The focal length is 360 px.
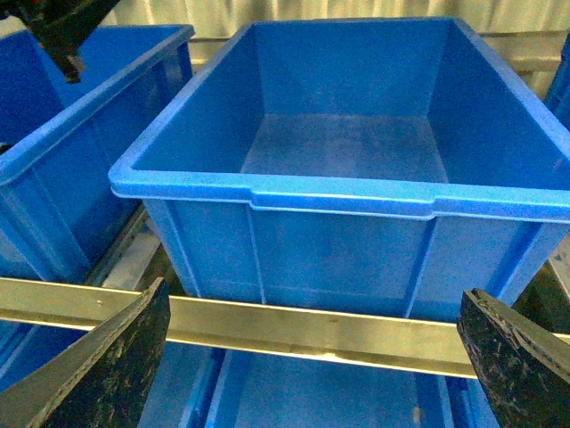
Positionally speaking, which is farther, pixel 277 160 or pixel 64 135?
pixel 277 160

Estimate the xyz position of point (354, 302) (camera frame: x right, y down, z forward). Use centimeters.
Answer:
(6.4, 7.9, 33.1)

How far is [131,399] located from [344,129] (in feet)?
2.044

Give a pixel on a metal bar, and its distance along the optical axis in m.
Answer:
[312,325], 0.330 m

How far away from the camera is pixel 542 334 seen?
78mm

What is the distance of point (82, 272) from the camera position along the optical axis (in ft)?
1.327

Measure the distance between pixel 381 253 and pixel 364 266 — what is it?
2.1 cm

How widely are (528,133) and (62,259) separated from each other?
46.4 cm

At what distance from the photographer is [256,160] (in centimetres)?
58.7

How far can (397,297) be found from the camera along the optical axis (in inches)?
12.31

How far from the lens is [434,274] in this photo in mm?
284

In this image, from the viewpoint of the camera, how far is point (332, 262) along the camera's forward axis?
11.59 inches

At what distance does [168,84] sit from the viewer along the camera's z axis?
0.565 metres

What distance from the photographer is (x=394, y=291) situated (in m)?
0.306

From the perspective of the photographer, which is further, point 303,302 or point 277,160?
point 277,160

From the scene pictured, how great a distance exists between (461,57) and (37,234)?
57.1cm

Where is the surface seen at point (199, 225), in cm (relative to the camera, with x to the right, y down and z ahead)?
(-7.0, 0.6, 28.7)

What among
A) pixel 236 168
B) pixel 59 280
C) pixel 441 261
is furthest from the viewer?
pixel 236 168
